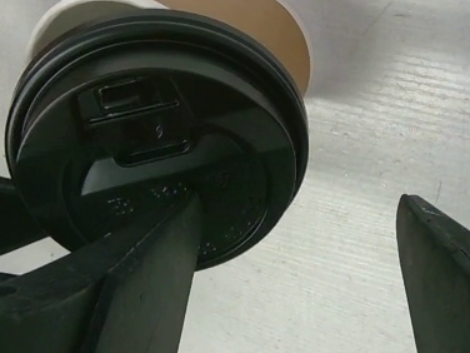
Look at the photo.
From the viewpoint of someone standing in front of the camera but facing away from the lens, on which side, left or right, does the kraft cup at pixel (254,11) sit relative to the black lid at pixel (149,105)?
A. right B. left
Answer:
A. right
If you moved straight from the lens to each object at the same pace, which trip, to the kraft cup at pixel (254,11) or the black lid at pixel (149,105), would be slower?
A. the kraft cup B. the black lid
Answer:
A. the kraft cup
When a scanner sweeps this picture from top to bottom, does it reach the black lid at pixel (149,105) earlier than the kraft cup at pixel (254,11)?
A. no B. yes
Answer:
A. no
